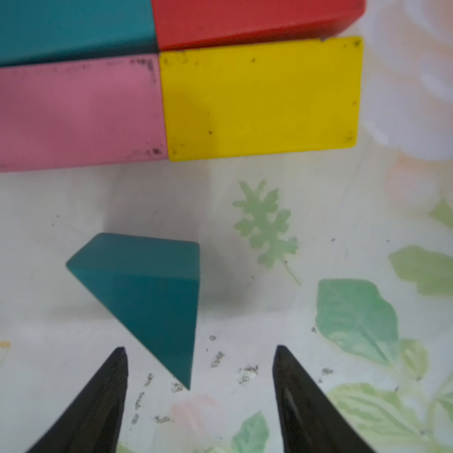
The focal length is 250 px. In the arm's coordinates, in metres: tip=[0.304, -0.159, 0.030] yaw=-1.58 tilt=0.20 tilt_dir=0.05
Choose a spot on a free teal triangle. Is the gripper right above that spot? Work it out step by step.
Free teal triangle: at (147, 290)
Spot straight below the gripper: (204, 327)
Offset right in the image ≈ -0.017 m
Offset up in the image ≈ 0.032 m
Image right, in the arm's axes = (cos(yaw), sin(yaw)) = (cos(-1.58), sin(-1.58)) = (-0.009, -1.000)
Image up, in the arm's axes = (-sin(yaw), cos(yaw)) = (1.000, -0.009)
Move = offset right × image right + offset up × image up = -0.017 × (-0.009, -1.000) + 0.032 × (1.000, -0.009) = (0.032, 0.017) m
Goal = tip + move = (0.304, -0.159) + (0.032, 0.017) = (0.336, -0.142) m
Length of the move = √(0.032² + 0.017²) = 0.036 m
Lined up (within 0.02 m)? 0.036 ≥ 0.02, so no
